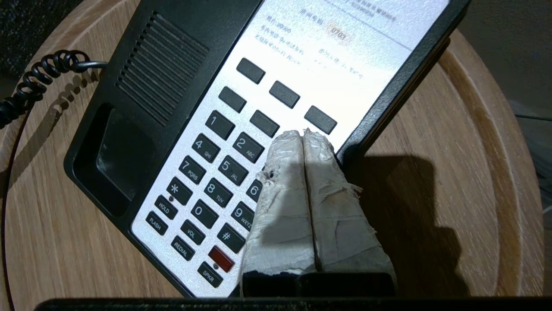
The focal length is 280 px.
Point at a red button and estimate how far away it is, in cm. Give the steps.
Location: (225, 262)
Endpoints: (211, 250), (230, 268)
Size in pixels = √((230 - 211)² + (268 - 250)²) = 26 px
Real size ≈ 1.5 cm
Depth = focal length × real size / size in pixels = 280 × 1.5 / 26 = 16.2 cm
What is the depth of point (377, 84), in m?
0.129
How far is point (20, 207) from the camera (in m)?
0.240
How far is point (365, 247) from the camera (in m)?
0.071
